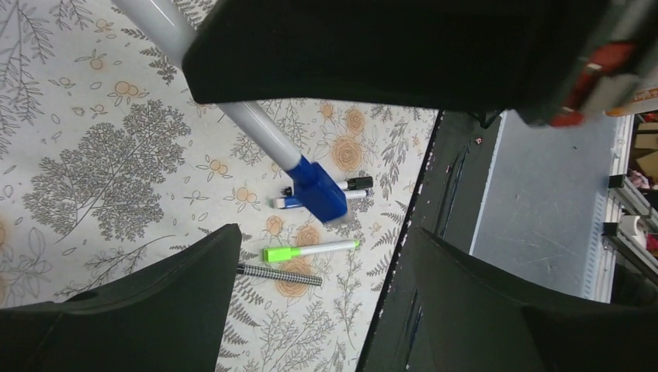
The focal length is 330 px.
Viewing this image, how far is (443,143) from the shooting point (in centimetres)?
46.0

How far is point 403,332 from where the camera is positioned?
405 millimetres

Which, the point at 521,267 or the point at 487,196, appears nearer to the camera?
the point at 487,196

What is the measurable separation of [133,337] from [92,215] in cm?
24.0

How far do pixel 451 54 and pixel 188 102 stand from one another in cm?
27.5

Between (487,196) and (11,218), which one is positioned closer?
(11,218)

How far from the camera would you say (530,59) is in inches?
2.78

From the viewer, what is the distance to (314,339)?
0.35 m

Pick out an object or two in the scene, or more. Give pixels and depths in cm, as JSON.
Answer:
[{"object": "checkered black pen", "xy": [279, 273], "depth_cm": 32.2}, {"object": "green pen", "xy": [310, 251], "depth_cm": 34.1}]

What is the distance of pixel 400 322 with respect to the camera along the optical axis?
40.4 cm

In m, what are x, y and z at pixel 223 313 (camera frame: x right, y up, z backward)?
(-0.040, -0.046, -0.123)

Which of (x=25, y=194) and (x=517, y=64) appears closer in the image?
(x=517, y=64)

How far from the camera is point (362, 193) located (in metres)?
0.38

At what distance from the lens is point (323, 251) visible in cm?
35.1

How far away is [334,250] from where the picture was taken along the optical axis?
0.36 metres

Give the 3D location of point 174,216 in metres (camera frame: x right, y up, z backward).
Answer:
(-0.135, -0.023, -0.286)

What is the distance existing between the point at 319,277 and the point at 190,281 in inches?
10.28

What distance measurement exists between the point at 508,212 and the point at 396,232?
9.10 inches
